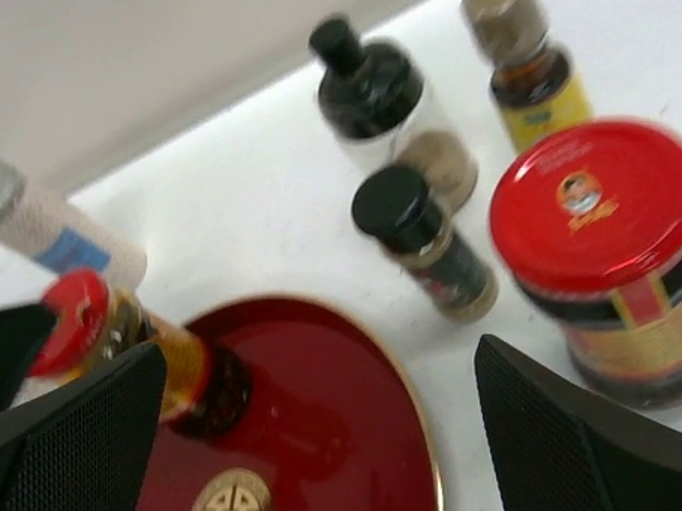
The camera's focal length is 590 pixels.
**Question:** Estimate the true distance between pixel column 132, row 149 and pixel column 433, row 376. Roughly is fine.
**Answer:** I get 52 centimetres.

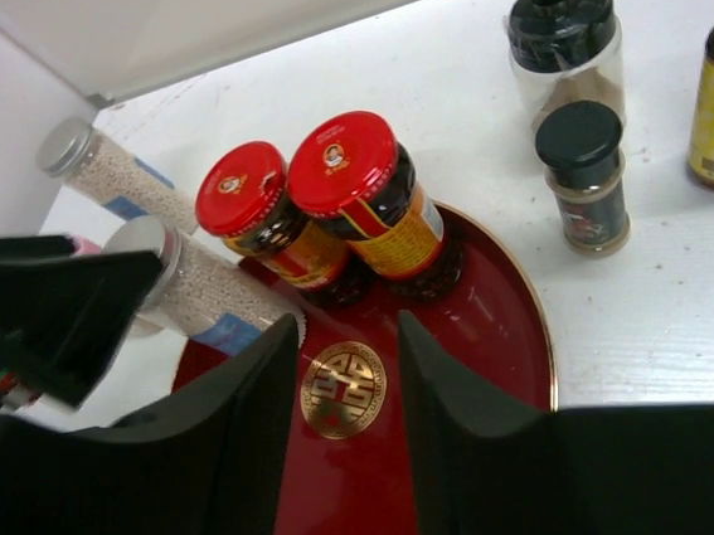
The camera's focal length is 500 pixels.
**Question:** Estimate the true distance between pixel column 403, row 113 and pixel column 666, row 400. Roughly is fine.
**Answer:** I get 31 centimetres.

